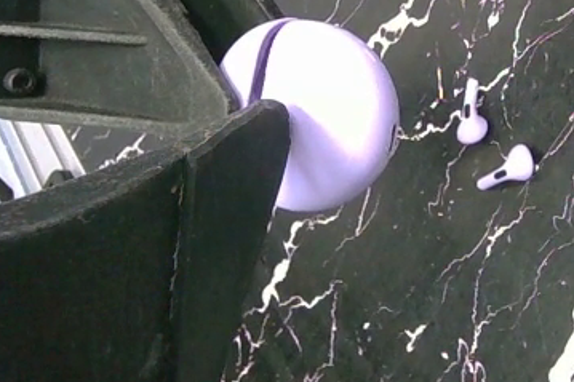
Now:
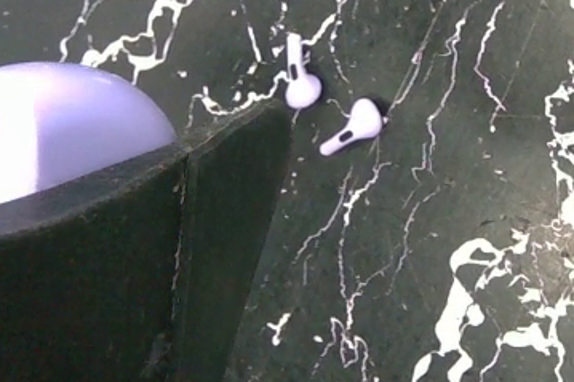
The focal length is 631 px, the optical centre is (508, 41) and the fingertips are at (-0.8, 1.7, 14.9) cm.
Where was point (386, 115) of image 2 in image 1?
[538, 163]
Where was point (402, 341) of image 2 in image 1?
[517, 377]
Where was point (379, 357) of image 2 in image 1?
out of view
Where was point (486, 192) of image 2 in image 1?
out of view
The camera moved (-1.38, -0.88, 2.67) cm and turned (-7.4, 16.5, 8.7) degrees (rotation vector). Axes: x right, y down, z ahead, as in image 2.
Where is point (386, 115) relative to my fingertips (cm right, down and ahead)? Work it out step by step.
In image 1: (538, 163)
Lens distortion: small
Corrected for the turn = (538, 163) rotated by (7.4, -16.5, -8.7) degrees = (367, 90)
Shift in y = 90 − 115 = -25 px
Pixels from centre = 90 − 41 = 49 px
Depth = (focal length × move down − pixels from centre × move ahead) / shift = (631 × (-0.88) − 49 × 2.67) / (-25) = (-555.28 − 130.83) / (-25) = -686.11 / (-25) = 27.4 cm
Right of the camera = (x − centre x) × depth / focal length = (386 − 508) × 27.4 / 631 = -5.3 cm
Down from the camera = (y − centre y) × depth / focal length = (115 − 41) × 27.4 / 631 = 3.2 cm
From the fingertips = (right, down, depth) − fingertips = (-5.3, 3.2, 27.4) − (-0.8, 1.7, 14.9) = (-4.5, 1.5, 12.5) cm
Between the fingers? no
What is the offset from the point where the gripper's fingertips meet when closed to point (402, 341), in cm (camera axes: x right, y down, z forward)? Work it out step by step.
In image 1: (517, 377)
Lens distortion: small
Corrected for the turn = (517, 377) rotated by (7.4, -16.5, -8.7) degrees = (380, 294)
Shift in y = 294 − 341 = -47 px
Pixels from centre = 294 − 41 = 253 px
Depth = (focal length × move down − pixels from centre × move ahead) / shift = (631 × (-0.88) − 253 × 2.67) / (-47) = (-555.28 − 675.51) / (-47) = -1230.79 / (-47) = 26.2 cm
Right of the camera = (x − centre x) × depth / focal length = (402 − 508) × 26.2 / 631 = -4.4 cm
Down from the camera = (y − centre y) × depth / focal length = (341 − 41) × 26.2 / 631 = 12.5 cm
From the fingertips = (right, down, depth) − fingertips = (-4.4, 12.5, 26.2) − (-0.8, 1.7, 14.9) = (-3.6, 10.8, 11.3) cm
Between the fingers? no
